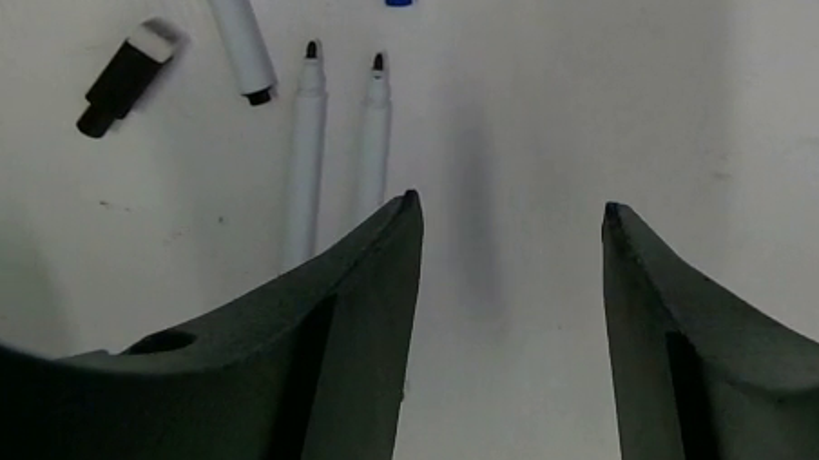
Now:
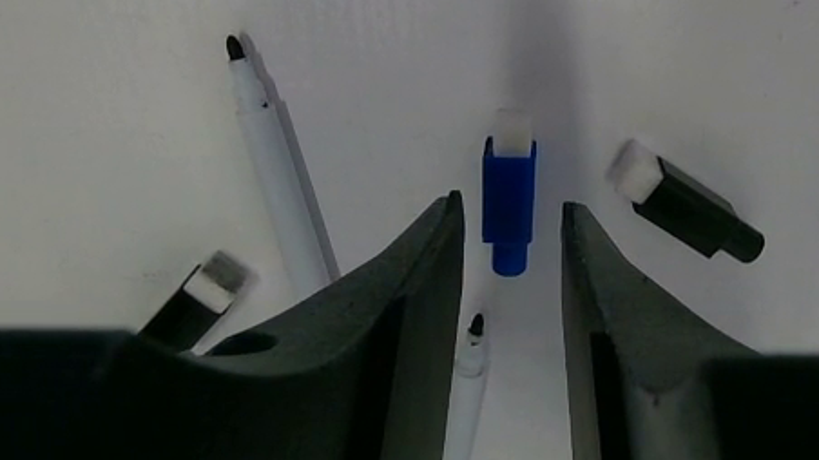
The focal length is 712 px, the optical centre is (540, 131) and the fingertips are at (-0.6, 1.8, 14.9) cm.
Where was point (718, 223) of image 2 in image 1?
out of view
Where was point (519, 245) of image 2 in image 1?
out of view
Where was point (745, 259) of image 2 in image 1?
out of view
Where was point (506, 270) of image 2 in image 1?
[396, 2]
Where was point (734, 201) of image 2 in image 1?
out of view
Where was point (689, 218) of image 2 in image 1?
out of view
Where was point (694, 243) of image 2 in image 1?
out of view
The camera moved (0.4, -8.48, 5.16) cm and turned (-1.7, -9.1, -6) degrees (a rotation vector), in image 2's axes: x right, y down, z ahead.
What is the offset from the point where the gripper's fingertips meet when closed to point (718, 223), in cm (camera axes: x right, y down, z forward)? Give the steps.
Same point in image 1: out of view, so can't triangulate
Depth by eye ≈ 16.8 cm
Right of the camera = (x - centre x) × depth / focal length = (718 - 540) × 16.8 / 712 = 4.2 cm
Down from the camera = (y - centre y) × depth / focal length = (223 - 131) × 16.8 / 712 = 2.2 cm
From the fingertips = (right, down, depth) - fingertips = (4.2, 2.2, 16.8) - (-0.6, 1.8, 14.9) = (4.8, 0.4, 1.9) cm
Would closing now pinch that exact spot? maybe
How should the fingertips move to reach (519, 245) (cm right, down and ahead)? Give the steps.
Same point in image 1: out of view, so can't triangulate
Depth by eye ≈ 17.4 cm
Right of the camera = (x - centre x) × depth / focal length = (519 - 540) × 17.4 / 712 = -0.5 cm
Down from the camera = (y - centre y) × depth / focal length = (245 - 131) × 17.4 / 712 = 2.8 cm
From the fingertips = (right, down, depth) - fingertips = (-0.5, 2.8, 17.4) - (-0.6, 1.8, 14.9) = (0.1, 1.0, 2.5) cm
Would closing now pinch that exact spot? no
